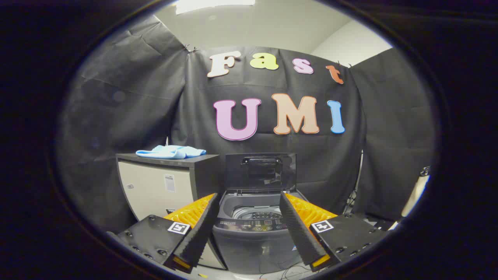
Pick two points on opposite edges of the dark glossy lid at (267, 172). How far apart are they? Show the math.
Physical size ≈ 33.8 cm
Endpoints: (224, 174), (296, 171)
Size in pixels = sqrt((296 - 224)^2 + (174 - 171)^2) = 72 px
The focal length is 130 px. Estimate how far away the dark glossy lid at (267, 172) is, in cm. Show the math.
Distance = focal length * physical size / size in pixels = 130 * 33.8 / 72 = 61.0 cm
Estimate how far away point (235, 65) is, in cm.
77.5
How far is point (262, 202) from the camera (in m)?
0.514
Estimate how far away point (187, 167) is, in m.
0.265
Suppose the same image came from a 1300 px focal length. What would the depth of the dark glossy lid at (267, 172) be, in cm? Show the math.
Distance = focal length * physical size / size in pixels = 1300 * 33.8 / 72 = 610.3 cm
